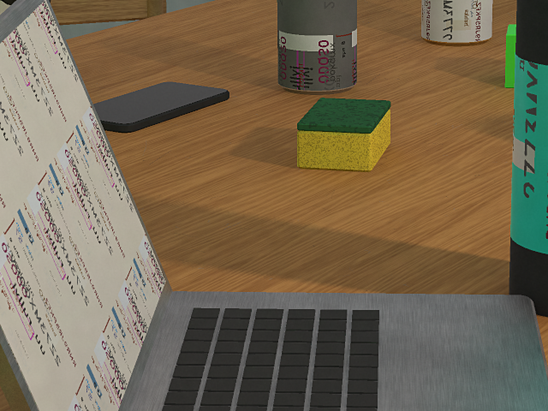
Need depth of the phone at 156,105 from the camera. Somewhere near 1.64 m.
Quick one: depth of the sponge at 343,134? The camera is 1.44 m from the sponge at 343,134.
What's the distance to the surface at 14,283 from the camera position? 0.84 m, roughly.
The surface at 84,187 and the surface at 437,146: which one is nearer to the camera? The nearer one is the surface at 84,187.
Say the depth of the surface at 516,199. 1.13 m, roughly.
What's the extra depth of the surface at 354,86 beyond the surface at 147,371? About 0.73 m.
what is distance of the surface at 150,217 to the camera Roughly 1.33 m.
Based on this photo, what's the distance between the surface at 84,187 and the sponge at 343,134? The distance is about 0.45 m.
